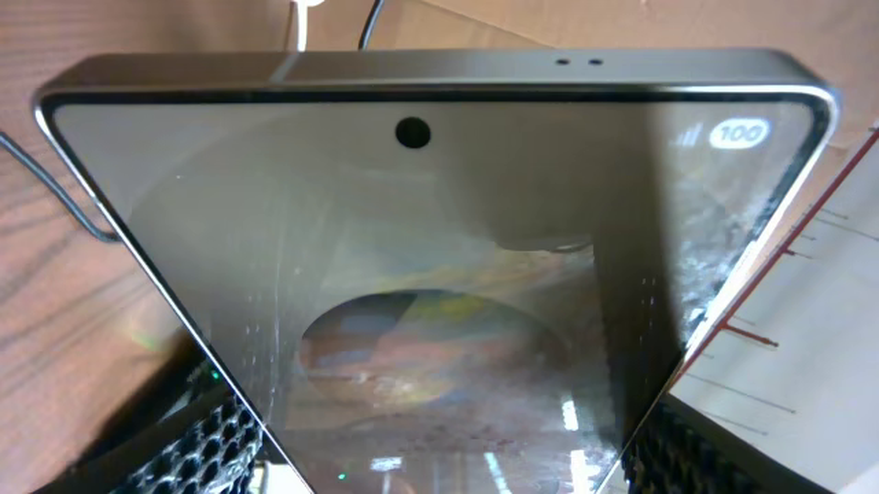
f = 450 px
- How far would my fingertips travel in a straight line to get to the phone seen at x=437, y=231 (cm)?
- The separation between the fingertips and the phone seen at x=437, y=231 measures 4.9 cm.
